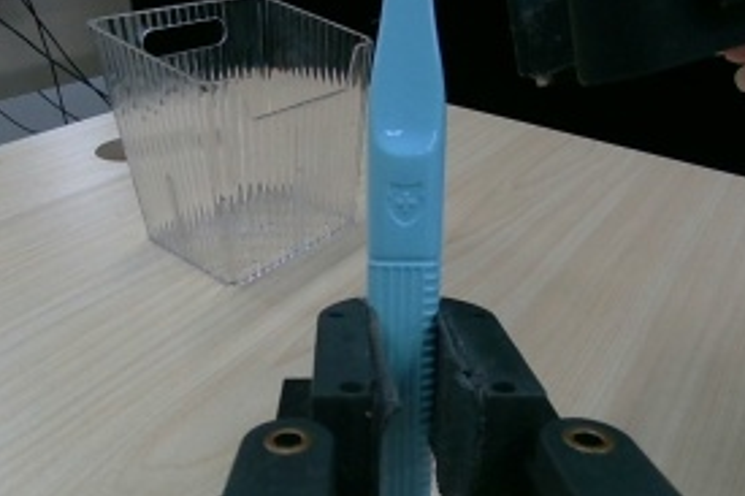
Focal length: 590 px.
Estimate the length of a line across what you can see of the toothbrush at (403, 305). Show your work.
Actual span ~ 1.0 cm
Opposite edges: (369, 305), (436, 306)
Span in pixels = sqrt((436 - 369)**2 + (306 - 305)**2) = 67 px
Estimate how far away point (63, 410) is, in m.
0.23
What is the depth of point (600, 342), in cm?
28.0
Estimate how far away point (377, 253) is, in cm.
8.5
